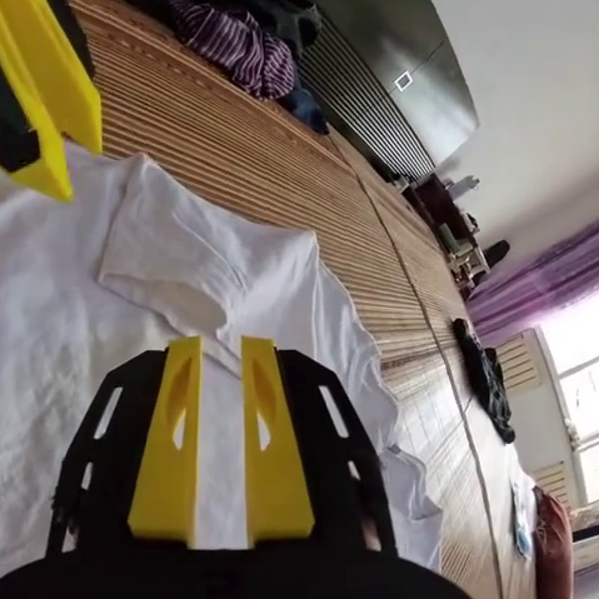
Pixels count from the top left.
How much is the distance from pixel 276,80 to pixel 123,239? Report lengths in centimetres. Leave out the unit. 70.6
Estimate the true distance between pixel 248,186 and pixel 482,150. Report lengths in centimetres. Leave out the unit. 261.6
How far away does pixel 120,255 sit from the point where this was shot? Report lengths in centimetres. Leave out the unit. 24.3
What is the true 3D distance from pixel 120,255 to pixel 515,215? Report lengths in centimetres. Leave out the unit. 458.8
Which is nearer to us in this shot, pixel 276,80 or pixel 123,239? pixel 123,239
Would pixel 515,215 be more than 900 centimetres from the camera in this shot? No.
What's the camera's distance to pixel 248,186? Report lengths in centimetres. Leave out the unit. 49.0
